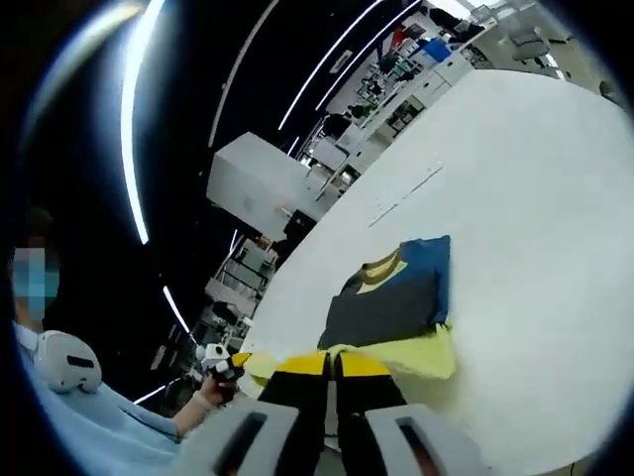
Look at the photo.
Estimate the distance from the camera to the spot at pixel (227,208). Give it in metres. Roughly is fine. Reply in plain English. Close to 3.11m.
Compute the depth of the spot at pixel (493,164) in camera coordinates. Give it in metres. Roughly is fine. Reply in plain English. It's about 0.27m away.
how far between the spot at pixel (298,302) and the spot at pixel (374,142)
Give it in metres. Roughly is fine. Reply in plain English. It comes to 2.10m.
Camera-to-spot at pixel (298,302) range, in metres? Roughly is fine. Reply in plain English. I'd estimate 0.81m.
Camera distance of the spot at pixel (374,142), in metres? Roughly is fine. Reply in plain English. It's about 2.15m away.
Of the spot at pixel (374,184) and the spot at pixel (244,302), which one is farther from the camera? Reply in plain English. The spot at pixel (244,302) is the farther one.
